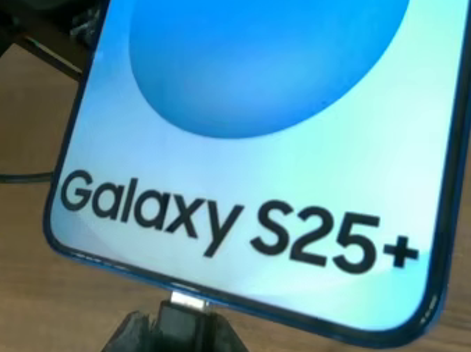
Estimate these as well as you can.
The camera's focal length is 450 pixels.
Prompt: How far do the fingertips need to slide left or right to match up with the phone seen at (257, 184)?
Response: right: 13 millimeters

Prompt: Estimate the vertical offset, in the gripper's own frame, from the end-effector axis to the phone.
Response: up: 38 millimeters

